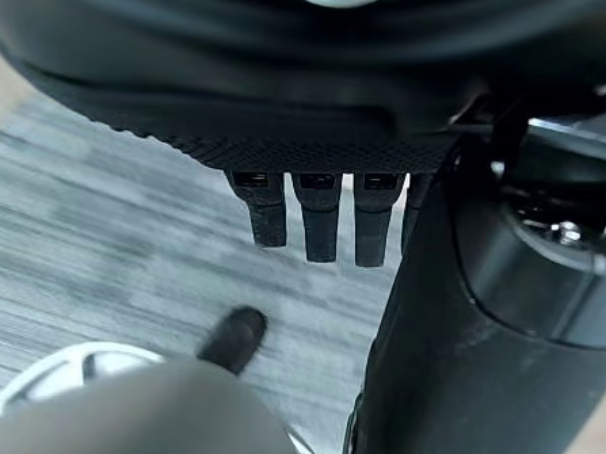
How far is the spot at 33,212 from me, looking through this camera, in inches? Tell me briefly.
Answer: Seen from the camera, the spot at 33,212 lies at a depth of 24.4 inches.
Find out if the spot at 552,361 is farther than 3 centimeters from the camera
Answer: yes
